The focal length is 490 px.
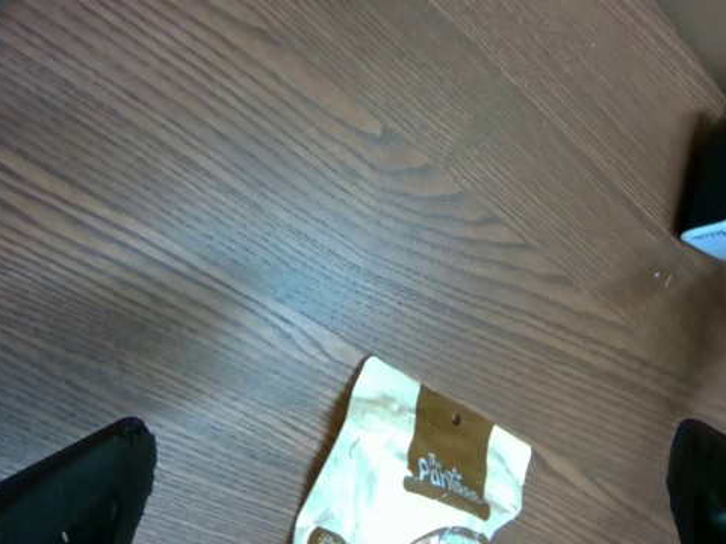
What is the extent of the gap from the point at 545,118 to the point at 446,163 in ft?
0.31

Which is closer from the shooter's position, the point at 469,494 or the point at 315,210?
the point at 315,210

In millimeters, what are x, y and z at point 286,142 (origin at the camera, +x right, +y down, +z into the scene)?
(-41, -71, 273)

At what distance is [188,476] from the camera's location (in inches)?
10.06

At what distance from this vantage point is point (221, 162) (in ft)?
0.85

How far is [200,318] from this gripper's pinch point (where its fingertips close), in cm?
18.6

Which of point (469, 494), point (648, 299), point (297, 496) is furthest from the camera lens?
point (648, 299)

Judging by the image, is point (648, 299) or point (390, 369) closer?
point (390, 369)

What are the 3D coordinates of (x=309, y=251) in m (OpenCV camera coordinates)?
(-0.029, -0.011, 0.279)

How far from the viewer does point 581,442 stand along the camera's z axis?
0.37 meters

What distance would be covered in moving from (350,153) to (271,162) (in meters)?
0.05

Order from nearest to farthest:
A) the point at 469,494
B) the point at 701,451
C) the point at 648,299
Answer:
the point at 701,451, the point at 469,494, the point at 648,299

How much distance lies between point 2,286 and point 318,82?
7.15 inches

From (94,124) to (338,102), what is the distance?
123 mm

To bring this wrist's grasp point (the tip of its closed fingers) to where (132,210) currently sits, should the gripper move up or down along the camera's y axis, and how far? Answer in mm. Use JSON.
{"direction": "up", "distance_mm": 63}

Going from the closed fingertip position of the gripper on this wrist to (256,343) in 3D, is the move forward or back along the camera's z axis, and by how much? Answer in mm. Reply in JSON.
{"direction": "forward", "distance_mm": 173}

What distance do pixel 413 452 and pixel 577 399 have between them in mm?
151

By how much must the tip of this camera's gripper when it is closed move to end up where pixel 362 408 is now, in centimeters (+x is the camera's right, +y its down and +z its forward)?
(-0.7, 4.4, 18.7)

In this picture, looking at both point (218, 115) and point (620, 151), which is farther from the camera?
point (620, 151)

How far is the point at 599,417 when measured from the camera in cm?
37.4

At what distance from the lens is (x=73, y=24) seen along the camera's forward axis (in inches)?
9.23

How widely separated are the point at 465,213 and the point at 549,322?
0.353 feet

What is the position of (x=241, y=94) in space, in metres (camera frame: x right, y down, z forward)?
(-0.063, -0.093, 0.264)

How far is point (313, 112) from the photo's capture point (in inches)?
11.00

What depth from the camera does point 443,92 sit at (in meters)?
0.31

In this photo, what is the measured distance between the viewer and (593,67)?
36.7 centimetres

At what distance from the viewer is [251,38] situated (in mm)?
266
